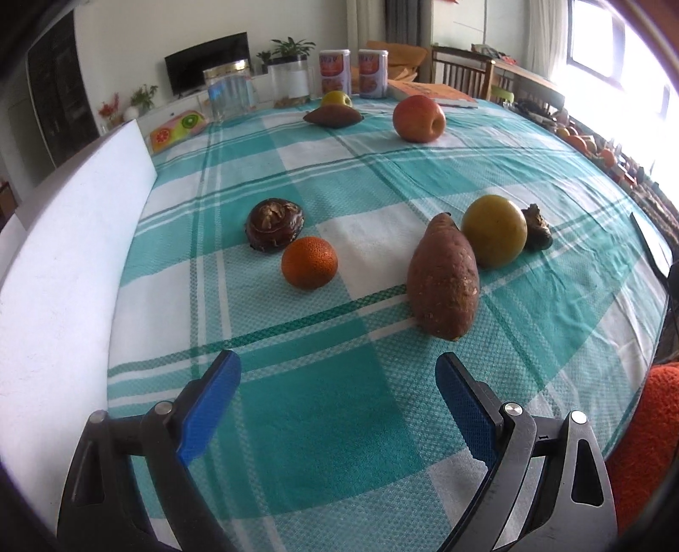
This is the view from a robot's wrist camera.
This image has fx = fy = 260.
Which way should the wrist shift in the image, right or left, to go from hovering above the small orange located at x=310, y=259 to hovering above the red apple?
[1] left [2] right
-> [2]
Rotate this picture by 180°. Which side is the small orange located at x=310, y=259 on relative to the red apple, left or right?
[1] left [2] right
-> [2]
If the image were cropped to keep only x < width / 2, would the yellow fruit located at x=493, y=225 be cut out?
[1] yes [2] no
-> [1]
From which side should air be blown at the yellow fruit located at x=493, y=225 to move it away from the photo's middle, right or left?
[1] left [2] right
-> [1]
